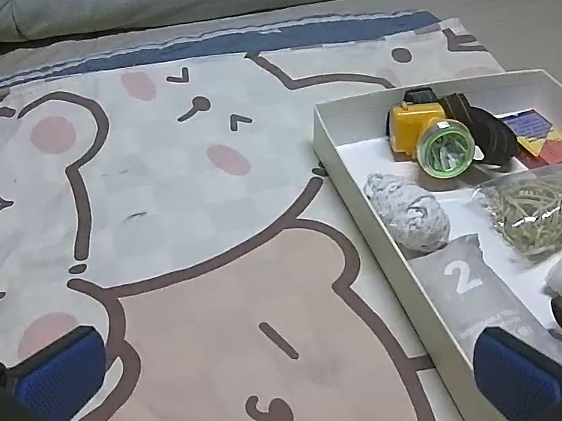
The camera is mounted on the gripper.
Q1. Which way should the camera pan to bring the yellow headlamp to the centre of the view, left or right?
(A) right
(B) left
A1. A

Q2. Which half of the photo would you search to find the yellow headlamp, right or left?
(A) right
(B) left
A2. A

